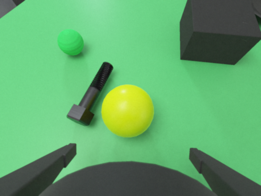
<question>Compute the depth of the ball at pixel column 127, row 110 in camera coordinates. Measure in centimetres. Format: JSON</question>
<answer>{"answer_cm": 15.2}</answer>
<question>How far does the bolt at pixel column 90, row 97 lie from the point of view of this shot (centimetres)? Format: JSON</question>
<answer>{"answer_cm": 20.3}</answer>
<question>What's the distance to the point at column 70, row 3 from the camera position (centimetres)? Format: JSON</question>
<answer>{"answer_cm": 33.2}</answer>
<question>Which one's nearer, the point at column 243, row 194 or the point at column 130, row 139? Format: JSON</question>
<answer>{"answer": "point at column 243, row 194"}</answer>
